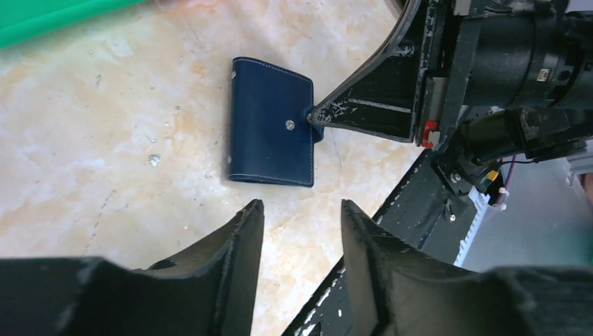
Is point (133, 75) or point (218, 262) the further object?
point (133, 75)

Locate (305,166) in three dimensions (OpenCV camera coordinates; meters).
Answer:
(0.004, -0.001, 0.259)

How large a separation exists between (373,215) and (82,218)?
0.25 m

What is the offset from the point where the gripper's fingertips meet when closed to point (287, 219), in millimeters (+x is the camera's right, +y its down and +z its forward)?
(-12, 25, 110)

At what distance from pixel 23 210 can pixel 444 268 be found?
0.22 m

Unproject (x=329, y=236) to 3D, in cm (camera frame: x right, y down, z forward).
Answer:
(2.6, 6.3, 27.9)

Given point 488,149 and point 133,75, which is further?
point 488,149

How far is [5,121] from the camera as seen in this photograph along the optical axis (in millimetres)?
175

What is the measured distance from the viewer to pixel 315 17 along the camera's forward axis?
0.33 meters

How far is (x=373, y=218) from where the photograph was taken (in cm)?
31.6

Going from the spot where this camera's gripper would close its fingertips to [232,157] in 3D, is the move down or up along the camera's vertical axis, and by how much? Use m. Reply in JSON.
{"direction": "up", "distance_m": 0.027}

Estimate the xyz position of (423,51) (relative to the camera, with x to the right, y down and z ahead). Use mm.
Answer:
(73, -70, 181)

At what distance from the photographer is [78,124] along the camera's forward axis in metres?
0.19

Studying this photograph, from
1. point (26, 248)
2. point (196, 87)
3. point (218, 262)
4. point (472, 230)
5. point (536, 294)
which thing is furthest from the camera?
point (472, 230)

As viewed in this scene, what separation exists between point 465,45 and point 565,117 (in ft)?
0.81

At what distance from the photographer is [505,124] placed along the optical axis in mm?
376

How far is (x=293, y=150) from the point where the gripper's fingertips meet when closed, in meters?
0.11

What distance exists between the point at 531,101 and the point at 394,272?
0.18 meters

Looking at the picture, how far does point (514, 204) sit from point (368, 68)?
41.5 cm

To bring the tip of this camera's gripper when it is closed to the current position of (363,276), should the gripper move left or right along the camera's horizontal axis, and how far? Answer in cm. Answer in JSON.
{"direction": "right", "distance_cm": 1.9}

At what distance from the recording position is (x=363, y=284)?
3.64 inches

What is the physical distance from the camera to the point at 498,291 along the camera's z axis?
0.03 m

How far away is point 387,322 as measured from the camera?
67mm

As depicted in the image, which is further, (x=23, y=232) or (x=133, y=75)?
(x=133, y=75)

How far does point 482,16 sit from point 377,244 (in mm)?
139

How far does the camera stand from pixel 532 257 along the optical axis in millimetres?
468

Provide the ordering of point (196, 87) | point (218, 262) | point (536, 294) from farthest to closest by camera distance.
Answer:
1. point (196, 87)
2. point (218, 262)
3. point (536, 294)
